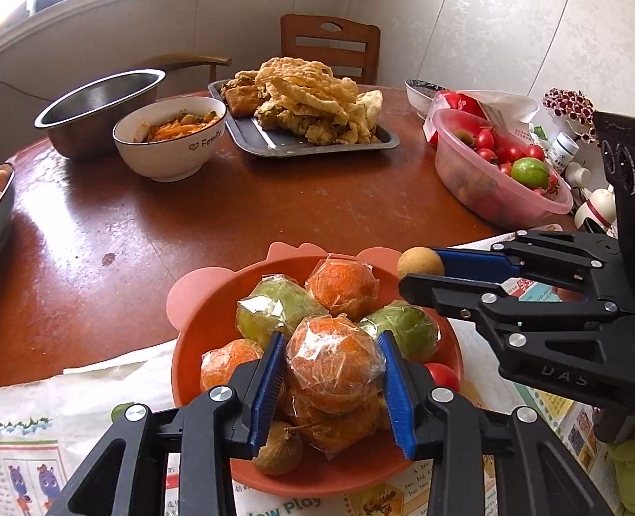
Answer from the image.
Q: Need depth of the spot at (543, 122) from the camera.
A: Close to 570 millimeters.
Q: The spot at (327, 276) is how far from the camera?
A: Its depth is about 155 millimeters.
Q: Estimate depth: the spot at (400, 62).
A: That's 886 millimeters.
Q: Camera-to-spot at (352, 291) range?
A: Close to 151 millimeters.
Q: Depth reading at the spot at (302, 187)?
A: 271 millimeters, roughly.
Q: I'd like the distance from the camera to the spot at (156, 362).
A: 141 millimeters, roughly.
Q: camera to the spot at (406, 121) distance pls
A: It's about 448 millimeters away.
